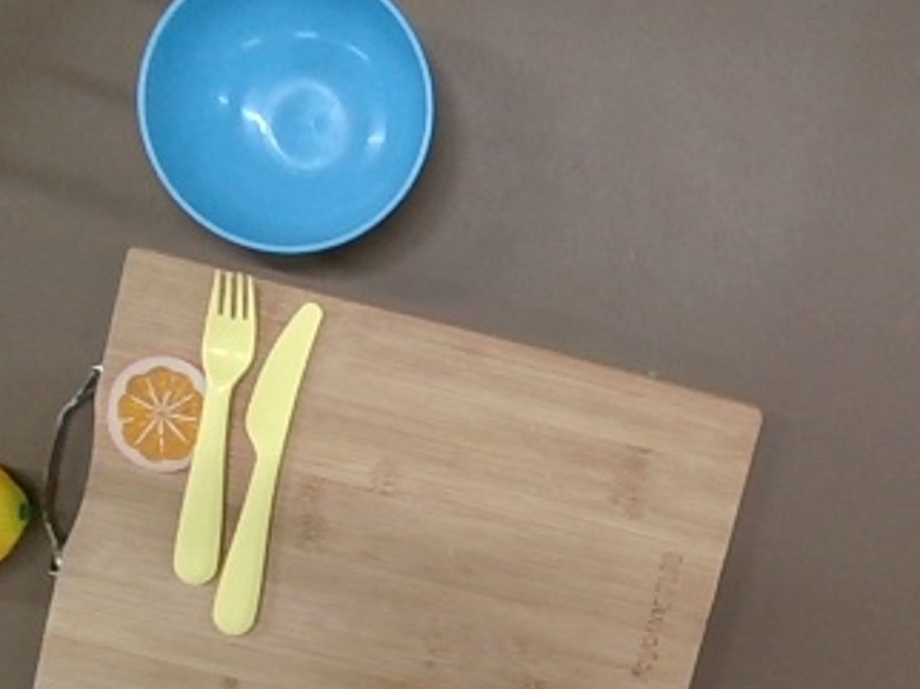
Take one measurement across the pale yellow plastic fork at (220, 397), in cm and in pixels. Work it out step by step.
True span ≈ 15.9 cm
Endpoints: (194, 584), (238, 273)
Apparent span = √((238 − 194)² + (584 − 273)²) = 314 px
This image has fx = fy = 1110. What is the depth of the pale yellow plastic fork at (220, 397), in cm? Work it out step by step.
Depth = focal length × true span ÷ apparent span = 1110 × 15.9 ÷ 314 = 56.2 cm
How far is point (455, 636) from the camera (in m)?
0.573
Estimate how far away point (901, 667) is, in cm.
59.5
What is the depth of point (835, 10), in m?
0.563
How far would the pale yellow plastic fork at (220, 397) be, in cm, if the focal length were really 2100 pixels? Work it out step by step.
Depth = focal length × true span ÷ apparent span = 2100 × 15.9 ÷ 314 = 106.3 cm
